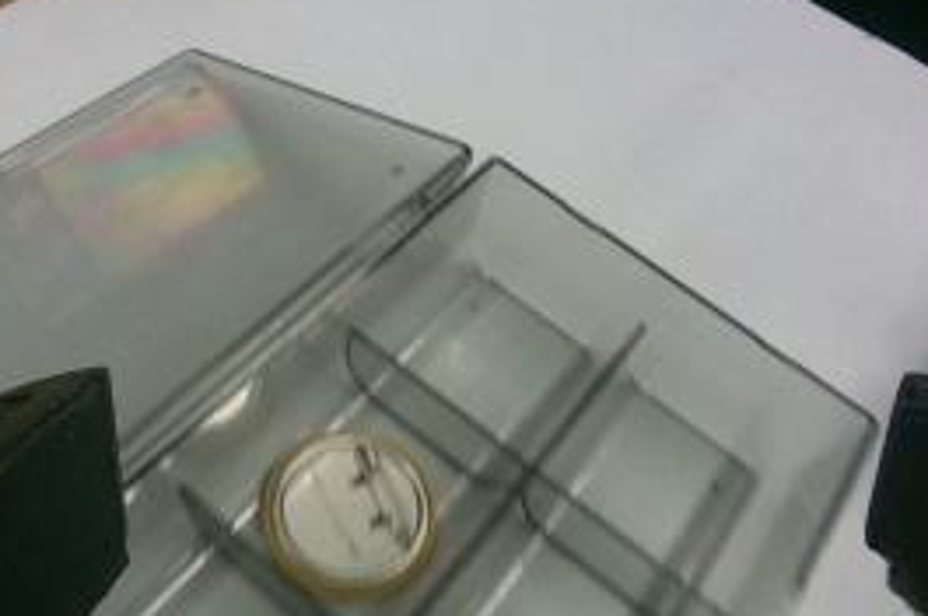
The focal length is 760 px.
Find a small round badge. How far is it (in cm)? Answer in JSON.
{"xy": [348, 498], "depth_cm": 19.9}
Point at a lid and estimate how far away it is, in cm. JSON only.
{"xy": [131, 250], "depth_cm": 23.1}
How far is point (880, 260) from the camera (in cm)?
28.6
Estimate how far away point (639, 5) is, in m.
0.343
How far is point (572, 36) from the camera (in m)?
0.323
